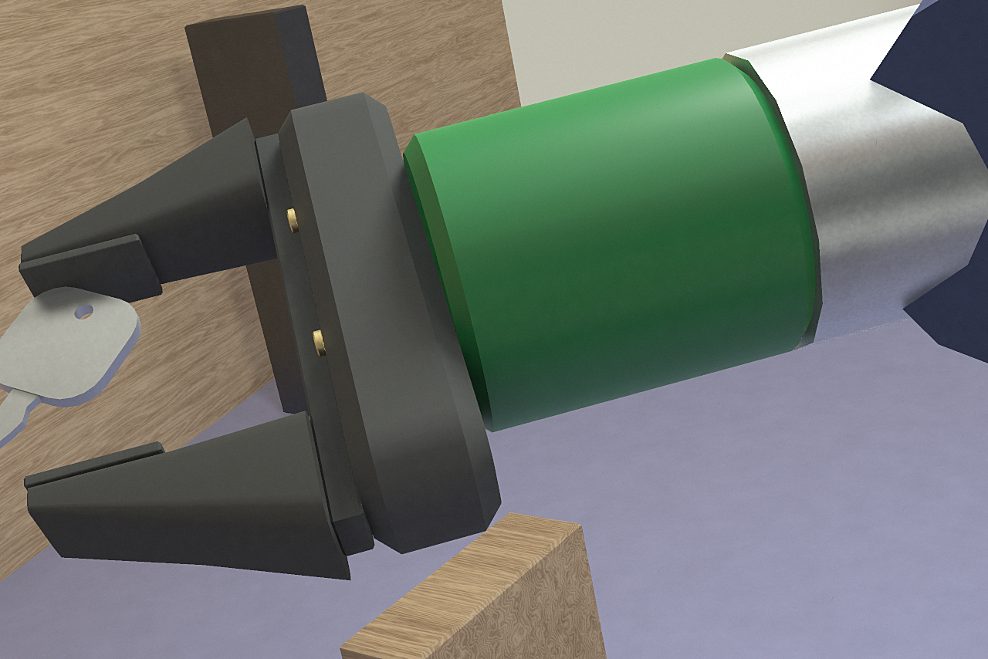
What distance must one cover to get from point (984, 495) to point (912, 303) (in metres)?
2.074

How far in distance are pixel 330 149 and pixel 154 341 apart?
287.3 cm

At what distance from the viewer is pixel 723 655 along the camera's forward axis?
74.67 inches

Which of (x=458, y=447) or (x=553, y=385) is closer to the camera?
(x=458, y=447)

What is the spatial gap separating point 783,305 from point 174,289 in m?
2.983

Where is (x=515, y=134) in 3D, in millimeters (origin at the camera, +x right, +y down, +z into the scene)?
(4, -37, 255)

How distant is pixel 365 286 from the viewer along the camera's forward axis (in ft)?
0.834

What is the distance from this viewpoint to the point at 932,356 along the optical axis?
2.786 meters

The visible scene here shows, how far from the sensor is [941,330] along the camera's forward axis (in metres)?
0.265

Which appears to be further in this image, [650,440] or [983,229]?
[650,440]

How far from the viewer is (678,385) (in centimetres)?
290.0

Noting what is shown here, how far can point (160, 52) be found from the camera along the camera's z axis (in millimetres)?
3119

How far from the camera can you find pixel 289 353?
10.237ft

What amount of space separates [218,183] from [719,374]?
2691 mm

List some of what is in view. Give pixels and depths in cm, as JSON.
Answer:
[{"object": "key", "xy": [62, 353], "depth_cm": 27.2}]

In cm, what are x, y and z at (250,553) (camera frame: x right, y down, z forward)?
(-4.4, 4.0, 24.0)

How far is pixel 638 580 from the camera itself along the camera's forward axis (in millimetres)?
2141

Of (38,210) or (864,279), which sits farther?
(38,210)
